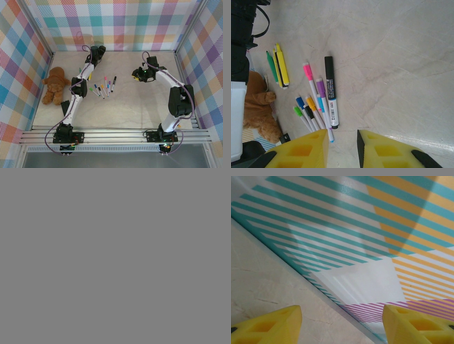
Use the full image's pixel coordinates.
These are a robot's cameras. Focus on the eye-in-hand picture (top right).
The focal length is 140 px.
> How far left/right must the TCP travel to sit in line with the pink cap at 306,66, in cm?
Looks like 8.1 centimeters left.
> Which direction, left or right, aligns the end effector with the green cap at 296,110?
Hmm, left.
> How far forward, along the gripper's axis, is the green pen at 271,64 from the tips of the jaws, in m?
0.365 meters along the approach axis.
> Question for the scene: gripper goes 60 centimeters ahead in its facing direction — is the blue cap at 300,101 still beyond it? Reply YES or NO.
NO
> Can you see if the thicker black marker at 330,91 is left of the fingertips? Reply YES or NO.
YES
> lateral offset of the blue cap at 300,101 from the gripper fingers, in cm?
Around 11.3 centimeters left.
